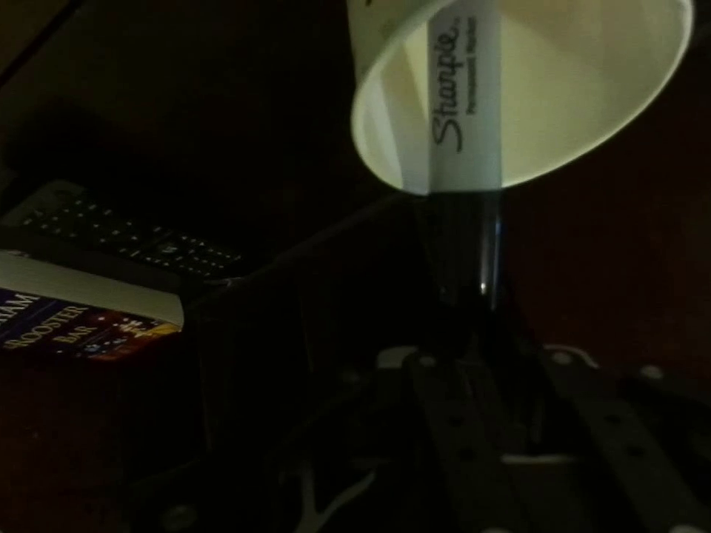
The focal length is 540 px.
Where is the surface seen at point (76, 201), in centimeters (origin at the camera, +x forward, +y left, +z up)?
(29.3, 14.8, 3.4)

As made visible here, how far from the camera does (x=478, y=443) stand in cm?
8.9

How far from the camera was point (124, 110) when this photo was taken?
0.271 meters

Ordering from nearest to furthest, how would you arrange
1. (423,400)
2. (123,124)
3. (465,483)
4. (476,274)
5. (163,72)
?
1. (465,483)
2. (423,400)
3. (476,274)
4. (163,72)
5. (123,124)

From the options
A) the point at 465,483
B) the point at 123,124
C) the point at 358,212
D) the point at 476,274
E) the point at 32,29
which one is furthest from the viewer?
the point at 358,212

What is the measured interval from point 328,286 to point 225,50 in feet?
0.743

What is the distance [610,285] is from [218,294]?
318 mm

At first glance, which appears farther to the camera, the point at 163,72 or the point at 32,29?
the point at 163,72

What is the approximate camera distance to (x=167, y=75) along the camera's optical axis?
0.838 ft

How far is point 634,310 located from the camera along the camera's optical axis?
30.9 centimetres

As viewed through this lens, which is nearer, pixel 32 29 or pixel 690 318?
pixel 32 29

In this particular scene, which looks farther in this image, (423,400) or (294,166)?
(294,166)

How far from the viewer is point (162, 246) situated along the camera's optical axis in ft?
1.171

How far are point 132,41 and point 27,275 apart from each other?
21.6 centimetres

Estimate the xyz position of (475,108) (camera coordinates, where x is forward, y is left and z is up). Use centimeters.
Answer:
(14.3, -3.2, 4.2)

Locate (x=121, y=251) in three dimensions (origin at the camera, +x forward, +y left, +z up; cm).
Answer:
(35.0, 14.8, 1.0)

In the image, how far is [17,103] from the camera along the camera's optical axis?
25.4 centimetres

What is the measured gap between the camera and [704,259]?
295 mm

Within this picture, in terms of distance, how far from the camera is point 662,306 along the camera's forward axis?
0.990 feet

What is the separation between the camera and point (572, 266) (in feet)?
1.081

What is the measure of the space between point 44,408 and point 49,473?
0.056 m

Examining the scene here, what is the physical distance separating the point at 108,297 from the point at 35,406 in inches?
5.61

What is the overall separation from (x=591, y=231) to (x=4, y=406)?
18.71 inches
